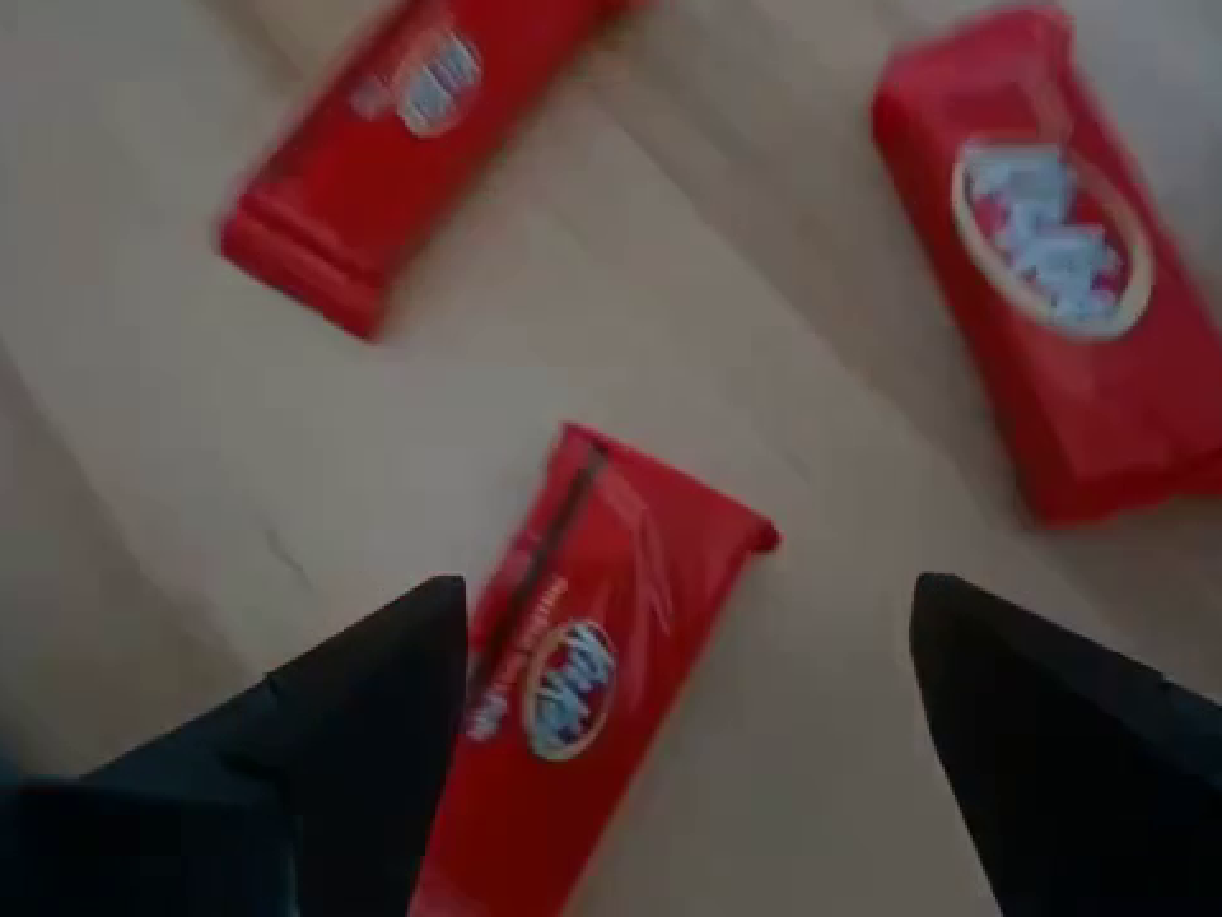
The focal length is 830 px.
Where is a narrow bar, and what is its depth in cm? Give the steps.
Position in the image: (421, 141)
Endpoints: (344, 65), (477, 168)
Span in the image = sqrt((477 - 344)^2 + (168 - 65)^2) = 168 px
Real span ≈ 3.1 cm
Distance = focal length * real span / span in the image = 830 * 3.1 / 168 = 15.3 cm
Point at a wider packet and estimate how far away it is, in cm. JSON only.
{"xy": [1085, 255], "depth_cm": 12.2}
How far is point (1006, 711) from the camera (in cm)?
8.3
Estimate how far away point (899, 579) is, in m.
0.12
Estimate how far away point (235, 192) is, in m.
0.16
